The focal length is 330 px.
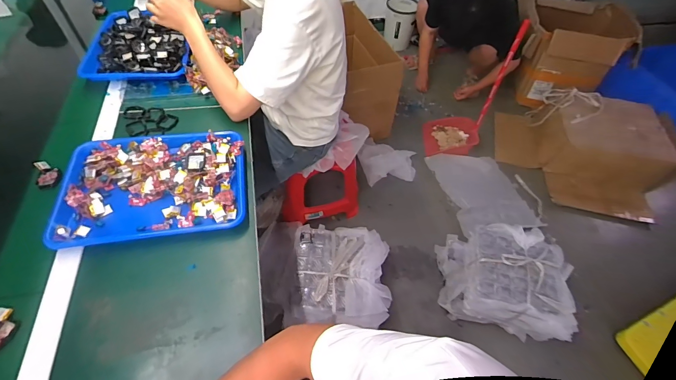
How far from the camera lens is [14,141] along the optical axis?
1.985 metres

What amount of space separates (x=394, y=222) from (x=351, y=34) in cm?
104.7

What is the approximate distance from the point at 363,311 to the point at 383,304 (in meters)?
0.074

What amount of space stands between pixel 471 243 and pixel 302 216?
0.669m

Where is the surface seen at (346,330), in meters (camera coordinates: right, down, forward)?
(0.011, 0.169, 0.393)

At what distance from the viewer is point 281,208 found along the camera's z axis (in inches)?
51.08

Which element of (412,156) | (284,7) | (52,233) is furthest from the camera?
(412,156)

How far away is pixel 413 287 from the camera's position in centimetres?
127.8

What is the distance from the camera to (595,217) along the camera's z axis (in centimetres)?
151.9

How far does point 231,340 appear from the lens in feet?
1.670

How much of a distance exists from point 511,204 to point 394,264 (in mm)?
642

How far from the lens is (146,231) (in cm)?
59.0

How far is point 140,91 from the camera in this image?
2.651 ft

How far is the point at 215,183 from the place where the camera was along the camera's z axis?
64.2 cm

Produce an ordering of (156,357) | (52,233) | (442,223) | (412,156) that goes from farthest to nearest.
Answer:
(412,156) → (442,223) → (52,233) → (156,357)

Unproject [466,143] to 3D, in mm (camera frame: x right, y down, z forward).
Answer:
(656, -235, 1668)

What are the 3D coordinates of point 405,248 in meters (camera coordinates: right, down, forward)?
(0.284, 0.249, 1.385)

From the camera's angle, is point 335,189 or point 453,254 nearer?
point 453,254

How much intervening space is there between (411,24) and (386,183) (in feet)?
3.756

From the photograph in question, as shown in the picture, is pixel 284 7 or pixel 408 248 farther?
pixel 408 248

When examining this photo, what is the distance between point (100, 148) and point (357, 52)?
145.2cm

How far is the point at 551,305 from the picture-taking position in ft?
3.461

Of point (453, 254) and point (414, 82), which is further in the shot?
point (414, 82)
